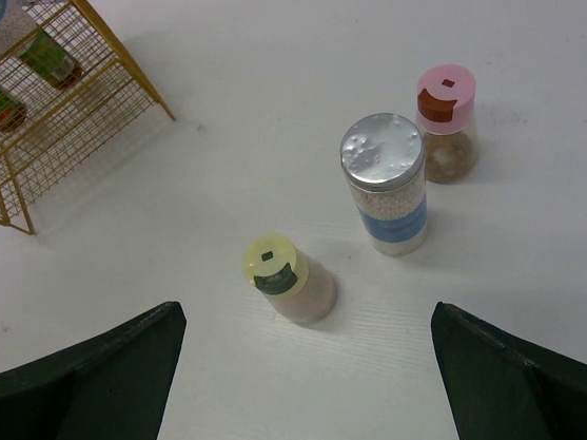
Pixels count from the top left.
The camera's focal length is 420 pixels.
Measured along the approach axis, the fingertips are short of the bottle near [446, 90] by 23.4 centimeters.
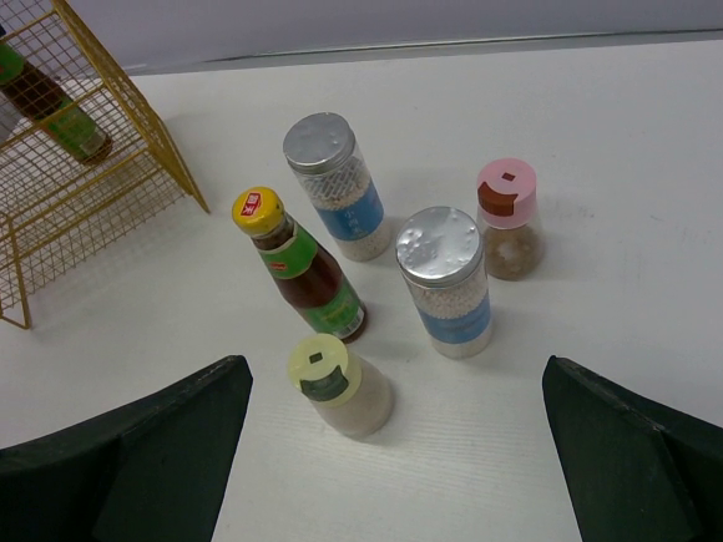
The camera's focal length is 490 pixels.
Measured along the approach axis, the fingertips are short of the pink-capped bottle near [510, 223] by 22.0 centimeters.
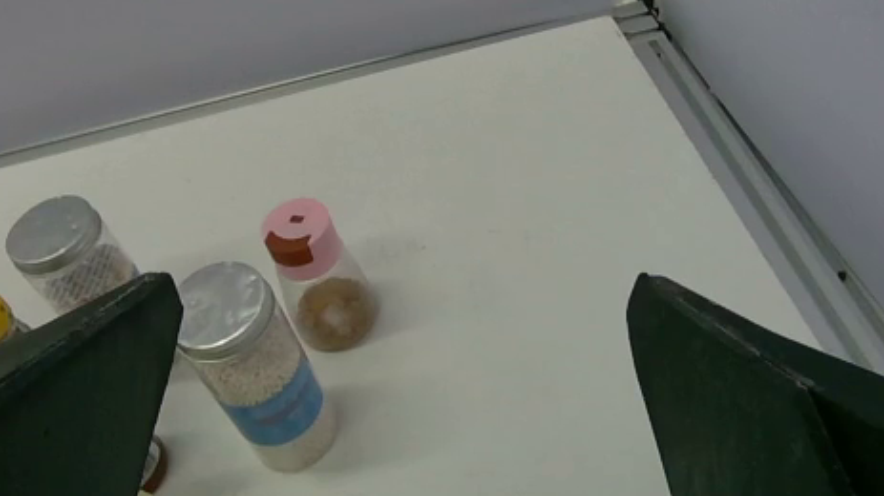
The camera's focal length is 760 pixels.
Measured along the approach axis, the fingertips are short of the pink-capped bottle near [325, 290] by 19.6 centimeters.
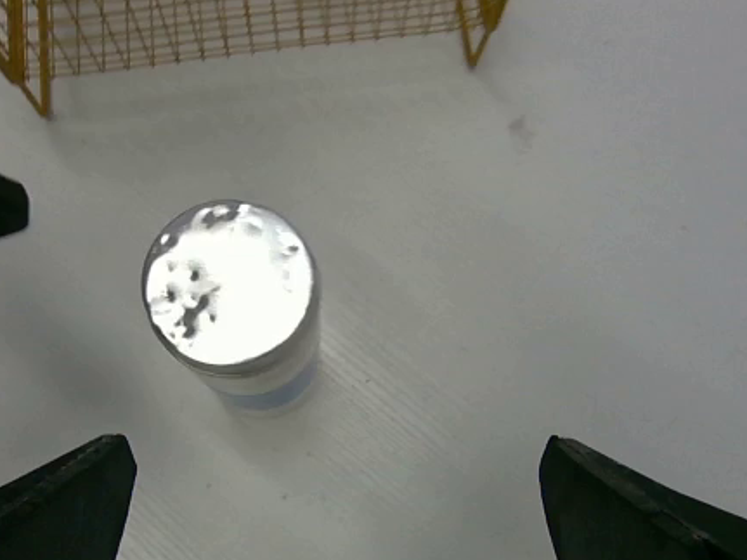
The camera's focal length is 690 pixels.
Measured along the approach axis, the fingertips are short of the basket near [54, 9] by 34.5 centimeters.
